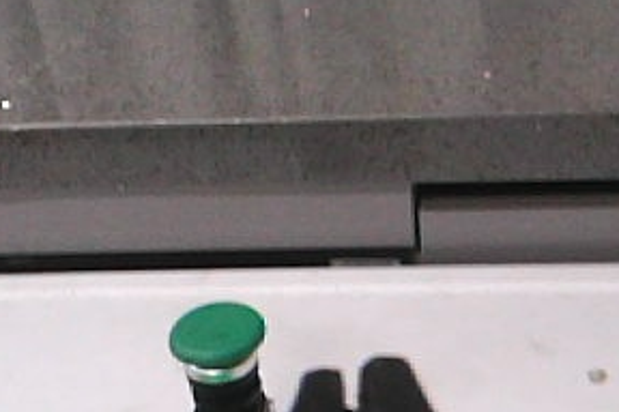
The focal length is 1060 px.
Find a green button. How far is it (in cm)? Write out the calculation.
Location: (216, 335)
Edges: (170, 335), (263, 335)
Size in pixels = 263 - 170 = 93 px
Actual size ≈ 3.6 cm
Distance = focal length · actual size / size in pixels = 1060 · 3.6 / 93 = 41.0 cm
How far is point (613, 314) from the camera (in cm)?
53.3
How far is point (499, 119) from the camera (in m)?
0.526
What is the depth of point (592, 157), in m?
0.531
